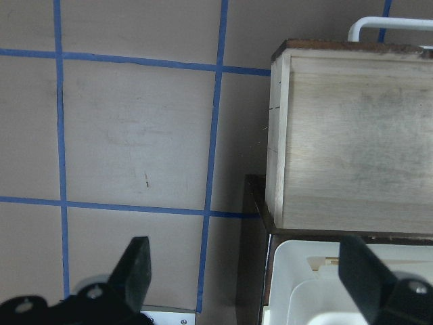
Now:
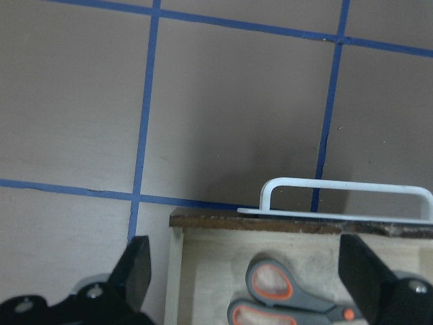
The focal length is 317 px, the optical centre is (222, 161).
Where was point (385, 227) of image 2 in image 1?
out of view
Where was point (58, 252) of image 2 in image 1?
[155, 119]
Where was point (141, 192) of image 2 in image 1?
[224, 63]
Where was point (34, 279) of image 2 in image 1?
[137, 143]
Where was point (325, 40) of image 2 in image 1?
out of view
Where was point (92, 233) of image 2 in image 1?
[183, 101]
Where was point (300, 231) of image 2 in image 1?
[389, 51]
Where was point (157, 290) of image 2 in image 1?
[239, 149]
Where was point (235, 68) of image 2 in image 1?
out of view
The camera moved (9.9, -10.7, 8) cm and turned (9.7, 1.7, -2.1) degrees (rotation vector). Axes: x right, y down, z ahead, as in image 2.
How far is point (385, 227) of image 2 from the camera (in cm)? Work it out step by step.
Match in image 1: out of view, so can't triangulate
Depth by eye ≈ 26.6 cm
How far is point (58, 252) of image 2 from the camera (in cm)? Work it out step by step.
Match in image 1: (155, 119)
Lens distortion: small
With the camera's turn undone = (155, 119) rotated by (-9.7, -1.7, 2.1) degrees = (146, 170)
Disparity in x = 146 − 58 = 88 px
Pixels from centre = 146 − 222 = -76 px
Depth = (focal length × move right − pixels from centre × move ahead) ÷ disparity = (317 × 9.9 − (-76) × 8) ÷ 88 = (3138.3 − (-608)) ÷ 88 = 3746.3 ÷ 88 = 42.6 cm
